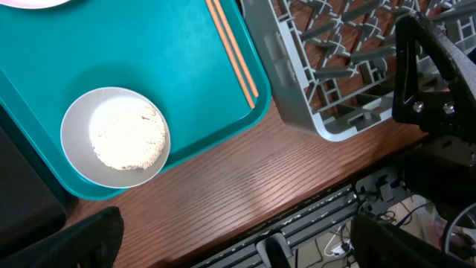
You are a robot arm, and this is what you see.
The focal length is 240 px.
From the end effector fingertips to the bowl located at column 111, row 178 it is 0.26 metres.
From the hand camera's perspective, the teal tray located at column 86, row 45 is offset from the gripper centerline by 0.04 metres up.
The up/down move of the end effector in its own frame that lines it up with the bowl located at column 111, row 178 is 0.11 metres down.
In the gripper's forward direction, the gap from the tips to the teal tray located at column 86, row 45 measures 0.24 metres.
